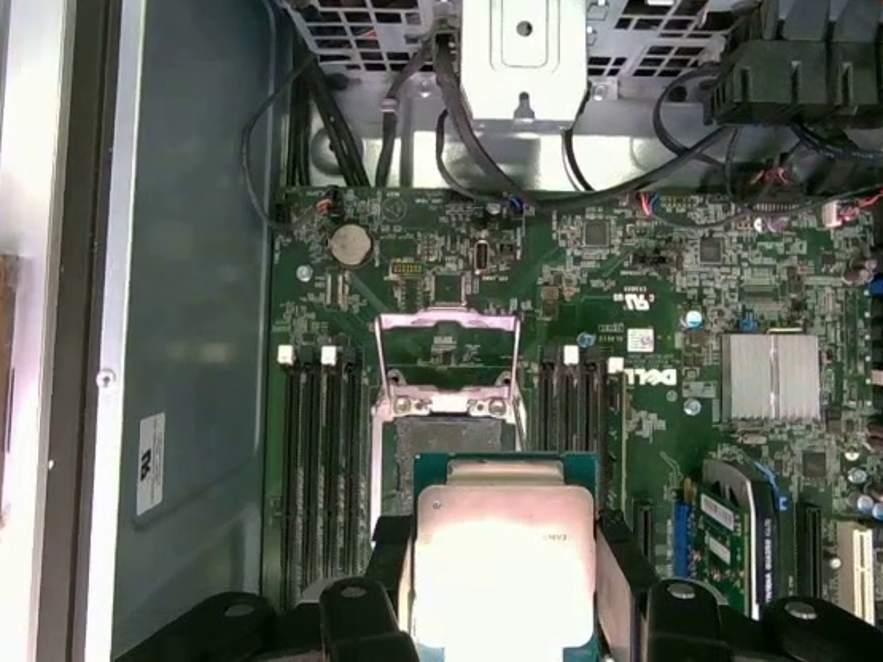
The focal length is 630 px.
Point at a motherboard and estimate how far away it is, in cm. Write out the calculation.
Location: (688, 352)
Opposite edges: (268, 387), (875, 419)
Size in the image = √((875 − 268)² + (419 − 387)²) = 608 px
Real size ≈ 30.2 cm
Depth = focal length × real size ÷ size in the image = 630 × 30.2 ÷ 608 = 31.3 cm
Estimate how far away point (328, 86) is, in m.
0.331
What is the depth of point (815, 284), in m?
0.317
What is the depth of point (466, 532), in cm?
14.7
